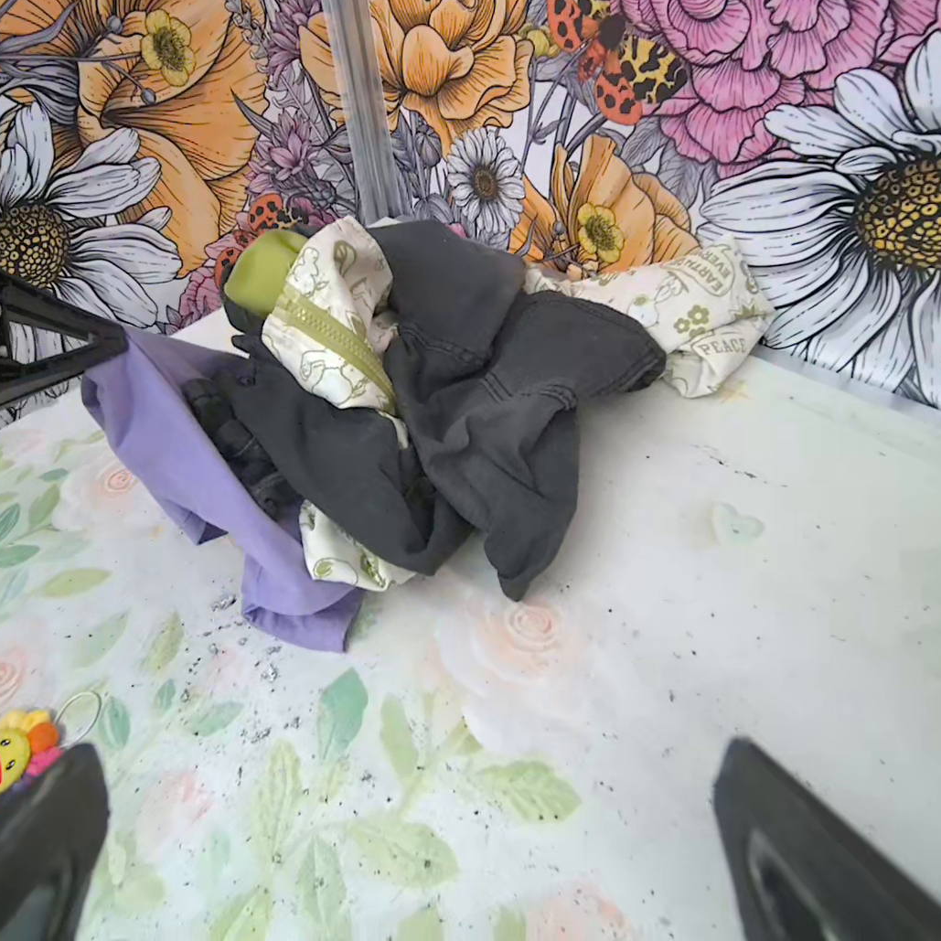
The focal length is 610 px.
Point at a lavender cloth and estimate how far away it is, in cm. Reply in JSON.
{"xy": [136, 405], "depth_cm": 37.1}
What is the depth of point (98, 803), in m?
0.092
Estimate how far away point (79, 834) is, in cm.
8.5
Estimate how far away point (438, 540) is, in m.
0.388
